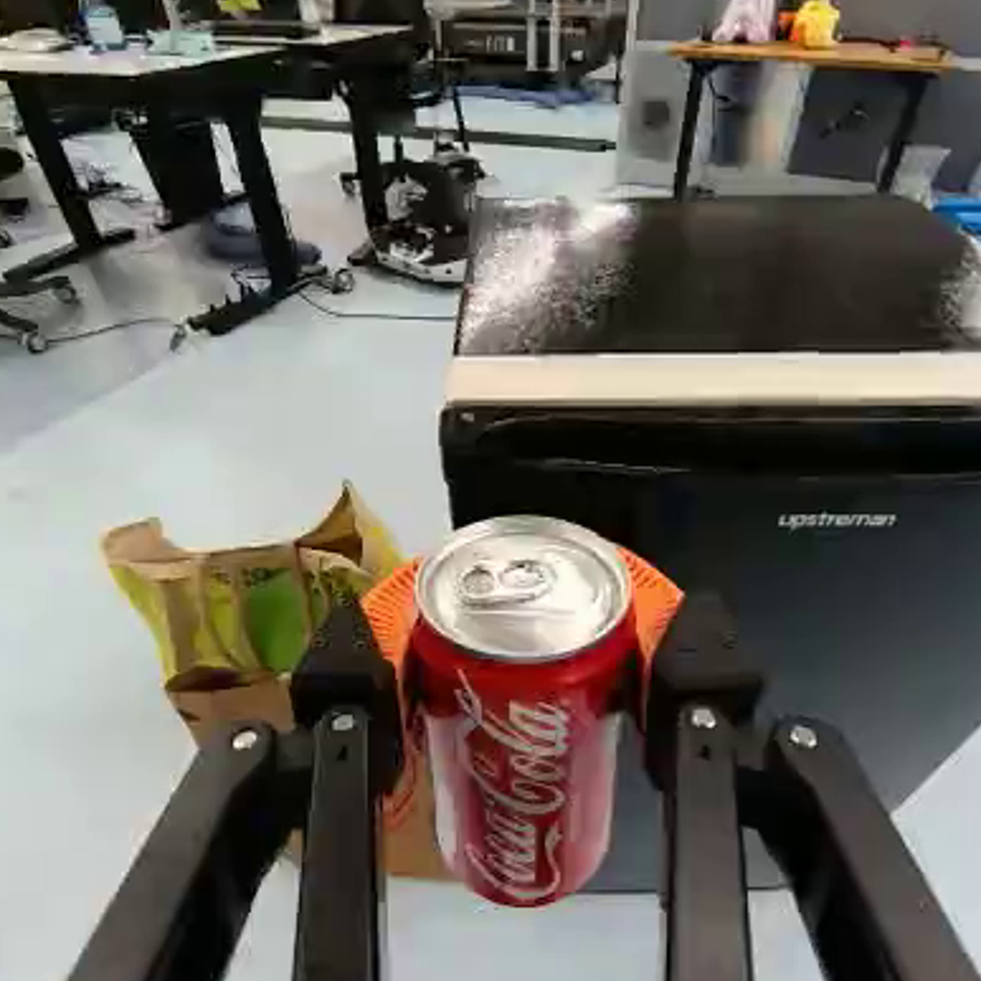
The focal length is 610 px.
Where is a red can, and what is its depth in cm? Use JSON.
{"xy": [525, 629], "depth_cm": 15.3}
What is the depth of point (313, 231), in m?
2.861
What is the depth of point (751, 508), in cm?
35.9
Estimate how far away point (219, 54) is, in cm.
153.9
